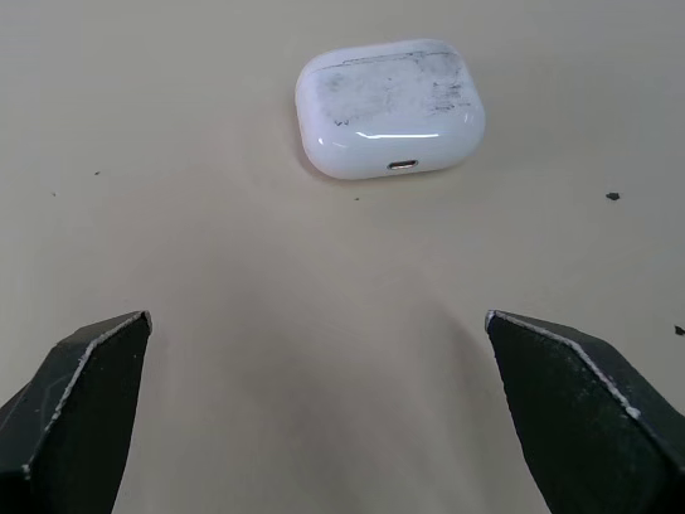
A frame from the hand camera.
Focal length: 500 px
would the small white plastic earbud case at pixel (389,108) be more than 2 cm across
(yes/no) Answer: yes
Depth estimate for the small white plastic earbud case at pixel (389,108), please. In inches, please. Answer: Looks like 5.0 in.
